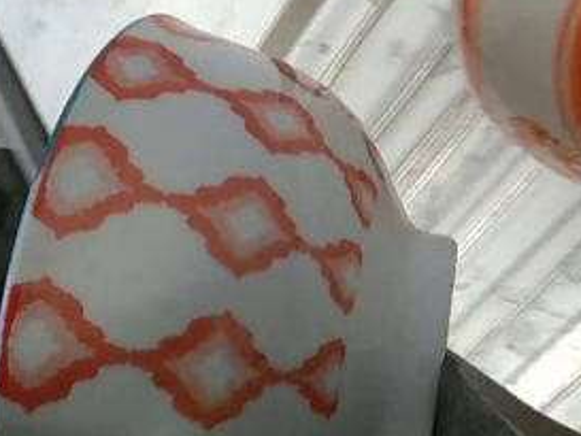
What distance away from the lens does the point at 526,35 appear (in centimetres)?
18.7

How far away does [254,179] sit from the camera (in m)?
0.120

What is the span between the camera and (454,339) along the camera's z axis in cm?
33.1

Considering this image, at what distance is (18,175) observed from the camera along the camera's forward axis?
56.1 centimetres

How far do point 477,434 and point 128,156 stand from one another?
6.0cm

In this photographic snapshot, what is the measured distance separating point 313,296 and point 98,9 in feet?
1.478

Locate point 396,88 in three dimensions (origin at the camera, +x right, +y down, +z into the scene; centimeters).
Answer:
(4.5, -5.5, 36.1)

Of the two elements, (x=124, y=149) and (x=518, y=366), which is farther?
(x=518, y=366)

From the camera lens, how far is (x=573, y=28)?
17.8 cm

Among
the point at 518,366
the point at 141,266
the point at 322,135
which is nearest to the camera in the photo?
the point at 141,266

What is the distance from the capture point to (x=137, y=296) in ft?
0.354

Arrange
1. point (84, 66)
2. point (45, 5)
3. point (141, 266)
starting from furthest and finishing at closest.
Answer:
point (45, 5) → point (84, 66) → point (141, 266)

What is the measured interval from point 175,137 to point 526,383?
0.227 m

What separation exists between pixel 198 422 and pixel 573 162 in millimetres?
129

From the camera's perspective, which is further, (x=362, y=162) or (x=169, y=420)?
(x=362, y=162)

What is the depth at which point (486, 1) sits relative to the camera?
0.195 metres

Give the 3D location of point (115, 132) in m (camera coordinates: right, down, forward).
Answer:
(-0.024, -0.012, 0.114)

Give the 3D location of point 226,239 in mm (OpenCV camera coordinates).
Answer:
(-9, 3, 113)

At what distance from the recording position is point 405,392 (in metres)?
0.134

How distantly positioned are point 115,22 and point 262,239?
42.7 cm

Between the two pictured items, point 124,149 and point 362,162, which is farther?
point 362,162

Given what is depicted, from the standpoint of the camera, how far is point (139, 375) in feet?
0.353

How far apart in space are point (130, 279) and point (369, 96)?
0.276 m
